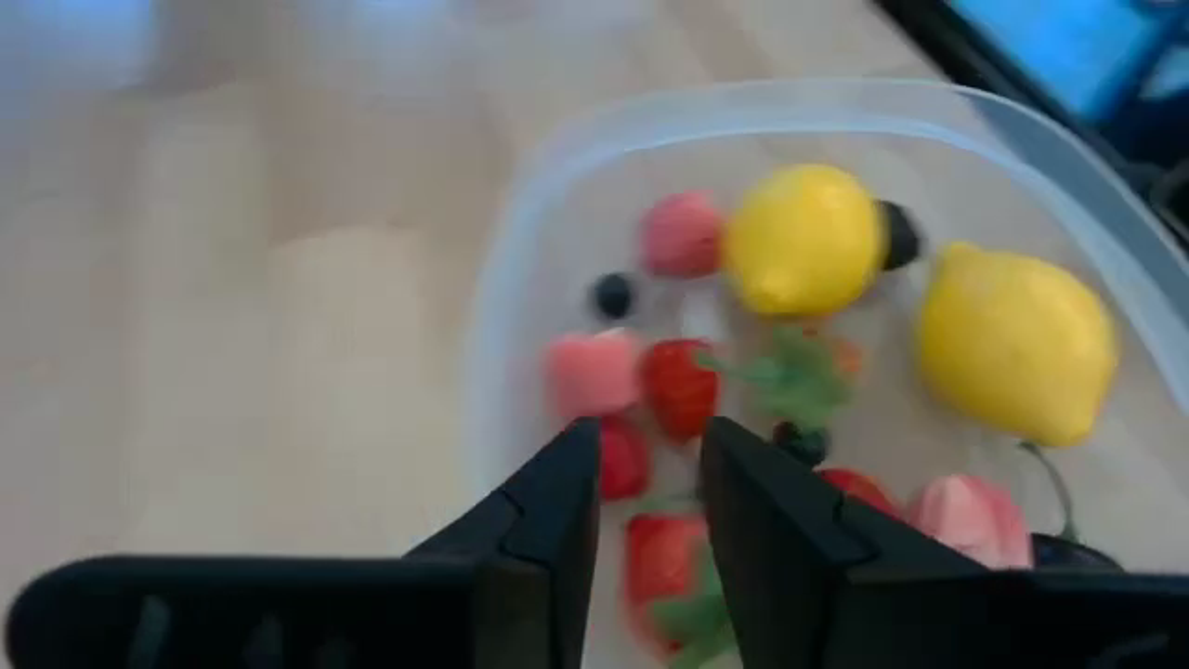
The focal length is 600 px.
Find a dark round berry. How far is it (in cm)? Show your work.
Location: (905, 244)
Edges: (901, 206), (903, 264)
Size in the image = √((903 - 901)² + (264 - 206)²) = 58 px
True size ≈ 1.9 cm
Depth = focal length × true size / size in the image = 600 × 1.9 / 58 = 19.7 cm
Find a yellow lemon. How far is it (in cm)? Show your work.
Location: (1017, 346)
Edges: (986, 421), (1047, 262)
Size in the image = √((1047 - 986)² + (421 - 262)²) = 170 px
True size ≈ 4.5 cm
Depth = focal length × true size / size in the image = 600 × 4.5 / 170 = 15.9 cm
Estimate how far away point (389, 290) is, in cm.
21.3
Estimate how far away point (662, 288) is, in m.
0.204
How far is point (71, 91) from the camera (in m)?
0.267
